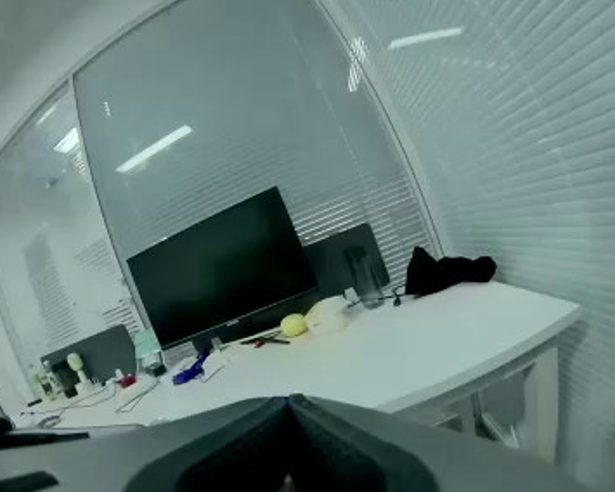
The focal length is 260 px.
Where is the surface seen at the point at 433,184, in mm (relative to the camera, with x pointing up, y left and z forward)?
(216, -438, 868)

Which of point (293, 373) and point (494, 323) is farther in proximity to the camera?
point (293, 373)

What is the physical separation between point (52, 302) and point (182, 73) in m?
1.378

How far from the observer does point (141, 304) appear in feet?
3.232

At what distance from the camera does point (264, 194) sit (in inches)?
32.10

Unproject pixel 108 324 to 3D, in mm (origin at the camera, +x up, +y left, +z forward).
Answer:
(-368, 954, 1017)

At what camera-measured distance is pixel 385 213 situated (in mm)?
948

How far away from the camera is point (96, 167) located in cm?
99.7

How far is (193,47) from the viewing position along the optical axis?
97.5 cm

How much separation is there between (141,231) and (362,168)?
3.059 ft

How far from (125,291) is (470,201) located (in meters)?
1.349

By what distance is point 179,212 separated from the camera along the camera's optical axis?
0.979 meters

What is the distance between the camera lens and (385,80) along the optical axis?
859 millimetres

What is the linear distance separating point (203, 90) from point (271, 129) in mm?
356

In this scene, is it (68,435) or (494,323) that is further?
(494,323)

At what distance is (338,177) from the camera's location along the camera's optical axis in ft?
3.135

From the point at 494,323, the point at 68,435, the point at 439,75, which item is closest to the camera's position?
the point at 68,435

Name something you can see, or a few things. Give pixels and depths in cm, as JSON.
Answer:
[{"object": "table", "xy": [454, 331], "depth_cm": 46.6}]
